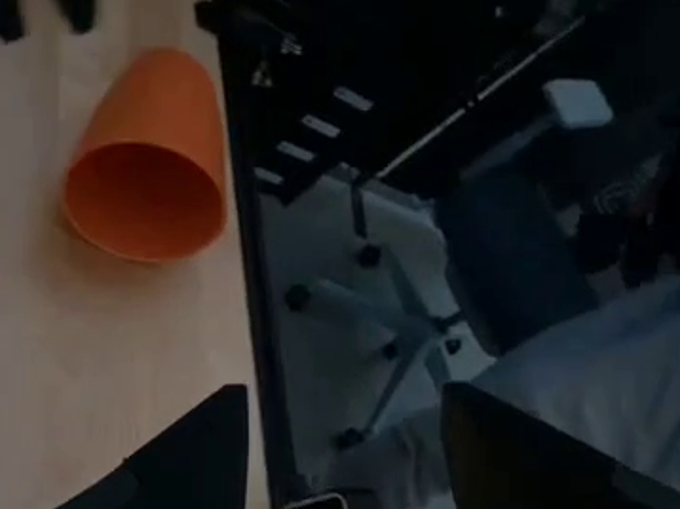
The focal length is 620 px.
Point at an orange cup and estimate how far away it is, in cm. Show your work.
Pixel: (143, 202)
Opposite edges: (137, 58), (148, 261)
Apparent size = sqrt((148 - 137)^2 + (261 - 58)^2) = 203 px
Physical size: about 10.4 cm
Distance from the camera = focal length * physical size / apparent size = 620 * 10.4 / 203 = 31.8 cm
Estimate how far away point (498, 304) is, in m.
1.284
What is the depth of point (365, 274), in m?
1.763
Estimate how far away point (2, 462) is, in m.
0.240
